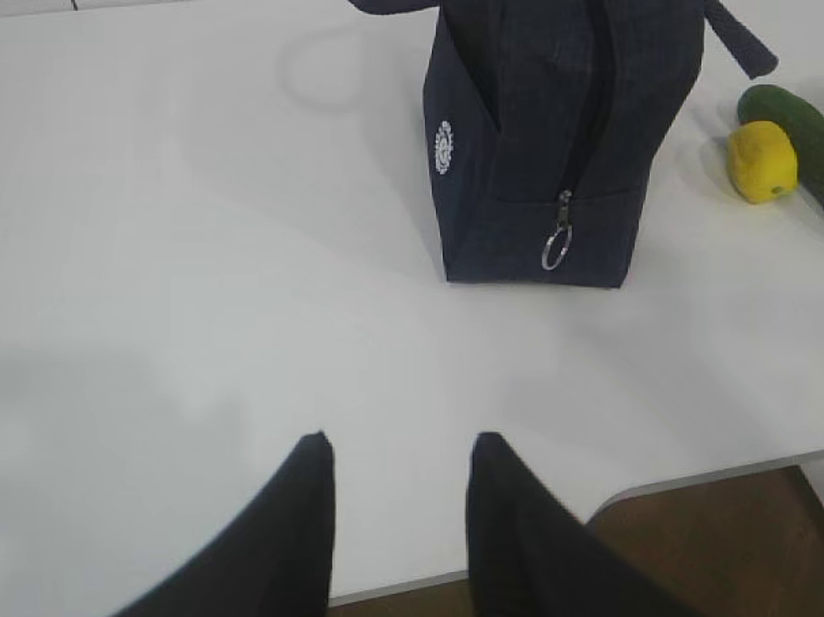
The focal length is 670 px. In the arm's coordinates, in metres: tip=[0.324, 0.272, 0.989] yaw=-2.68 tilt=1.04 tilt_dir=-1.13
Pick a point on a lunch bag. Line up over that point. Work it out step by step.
Lunch bag: pixel (550, 138)
Spot straight below the gripper: below the picture
Gap right in the picture ~ 0.090 m
Gap up in the picture ~ 0.260 m
Picture right, in the arm's axes = (cos(yaw), sin(yaw)) = (cos(-2.68), sin(-2.68)) = (-0.895, -0.445)
Picture up, in the arm's axes = (-sin(yaw), cos(yaw)) = (0.445, -0.895)
Move = gap right * picture right + gap up * picture up = 0.090 * (-0.895, -0.445) + 0.260 * (0.445, -0.895) = (0.035, -0.273) m
Target = tip + move = (0.324, 0.272) + (0.035, -0.273) = (0.359, -0.001) m
Distance to move = sqrt(0.035**2 + (-0.273)**2) = 0.275 m
Lined up already (within 0.02 m)? 0.275 >= 0.02, so no
